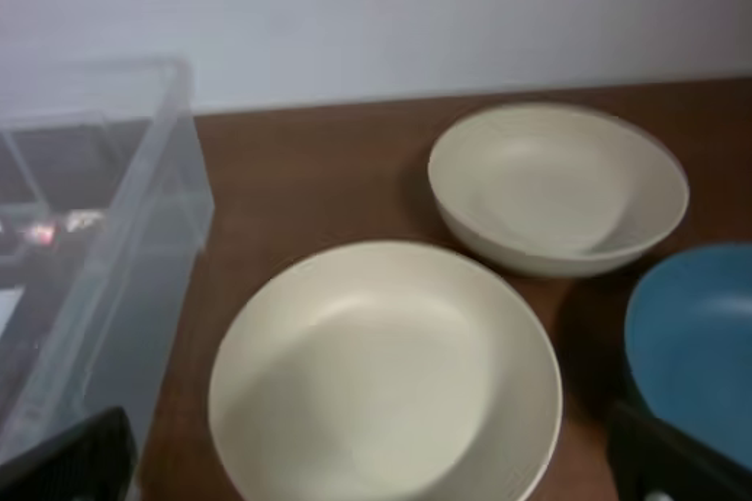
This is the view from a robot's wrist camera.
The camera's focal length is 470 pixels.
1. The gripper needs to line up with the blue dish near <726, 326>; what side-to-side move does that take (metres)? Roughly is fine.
Maybe 0.26 m to the right.
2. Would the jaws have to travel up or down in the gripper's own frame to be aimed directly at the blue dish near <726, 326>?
It's down.
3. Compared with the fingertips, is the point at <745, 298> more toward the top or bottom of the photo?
The point at <745, 298> is nearer the top of the photo than the fingertips.
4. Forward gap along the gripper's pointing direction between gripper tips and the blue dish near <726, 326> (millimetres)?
Approx. 208 mm.
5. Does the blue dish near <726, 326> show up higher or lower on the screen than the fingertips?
In the camera image, the blue dish near <726, 326> appears higher than the fingertips.
